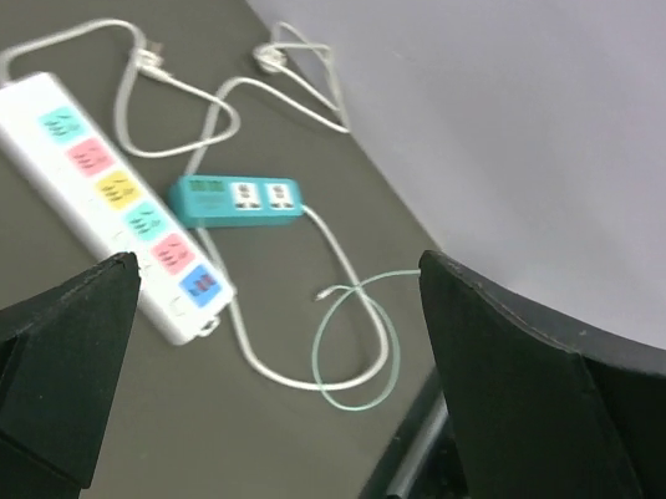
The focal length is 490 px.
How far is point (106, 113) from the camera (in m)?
0.54
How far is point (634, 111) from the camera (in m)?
0.56
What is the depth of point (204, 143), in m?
0.59
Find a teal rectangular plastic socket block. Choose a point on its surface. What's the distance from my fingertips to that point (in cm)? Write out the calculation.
Where the fingertips would meet: pixel (277, 263), depth ≈ 14.9 cm
Teal rectangular plastic socket block: pixel (206, 200), depth ≈ 52.2 cm
Ahead = object depth - fingertip depth = 52.2 - 14.9 = 37.3 cm
Right of the fingertips ≈ -7.4 cm
Down from the fingertips ≈ -1.9 cm
Distance = √(ahead² + right² + down²) = √(37.3² + (-7.4)² + (-1.9)²) = 38.1 cm
